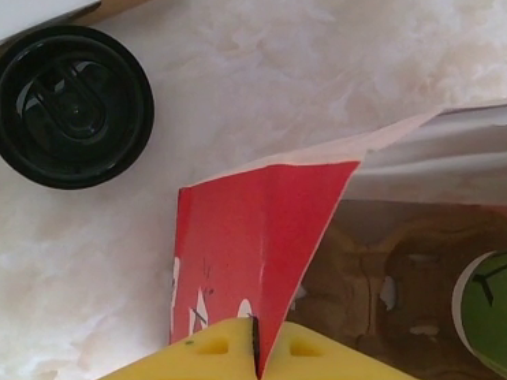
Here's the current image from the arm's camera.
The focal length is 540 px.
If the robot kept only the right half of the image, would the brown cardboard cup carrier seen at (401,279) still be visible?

yes

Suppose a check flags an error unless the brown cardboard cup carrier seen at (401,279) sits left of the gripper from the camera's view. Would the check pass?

no

